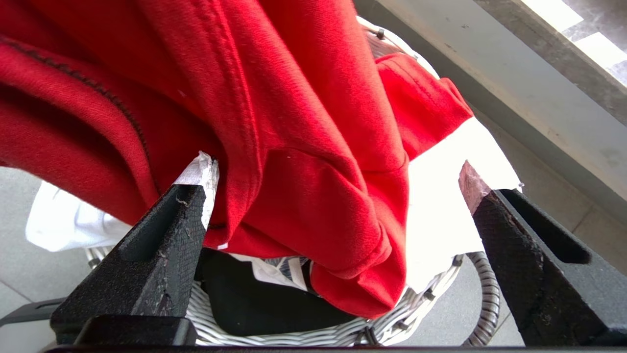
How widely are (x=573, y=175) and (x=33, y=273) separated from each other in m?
1.101

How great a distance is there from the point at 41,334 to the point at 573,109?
77.0 cm

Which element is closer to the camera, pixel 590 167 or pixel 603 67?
pixel 603 67

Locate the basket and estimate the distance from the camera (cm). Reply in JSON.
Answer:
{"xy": [294, 338], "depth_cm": 30.8}

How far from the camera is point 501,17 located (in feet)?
1.274

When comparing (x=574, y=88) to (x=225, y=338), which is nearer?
(x=225, y=338)

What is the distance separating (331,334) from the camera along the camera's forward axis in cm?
31.2

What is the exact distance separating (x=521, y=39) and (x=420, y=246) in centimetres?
32.1

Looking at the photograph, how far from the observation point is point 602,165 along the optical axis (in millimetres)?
526

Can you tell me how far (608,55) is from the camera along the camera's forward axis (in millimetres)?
363

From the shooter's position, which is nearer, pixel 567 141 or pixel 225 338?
pixel 225 338

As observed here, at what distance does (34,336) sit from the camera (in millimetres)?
390

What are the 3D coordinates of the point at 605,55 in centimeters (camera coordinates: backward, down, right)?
(-36.3, -14.1, 33.8)

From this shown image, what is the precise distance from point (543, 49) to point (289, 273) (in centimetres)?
41.0

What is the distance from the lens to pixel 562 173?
641 mm

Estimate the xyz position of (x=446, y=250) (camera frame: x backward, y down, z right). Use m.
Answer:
(-0.262, 0.061, 0.110)

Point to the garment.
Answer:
[294,122]

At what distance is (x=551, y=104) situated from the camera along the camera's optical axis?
1.575 feet

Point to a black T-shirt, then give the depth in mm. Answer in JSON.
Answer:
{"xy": [235, 303], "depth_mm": 307}

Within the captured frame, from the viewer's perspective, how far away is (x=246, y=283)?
29.9 cm
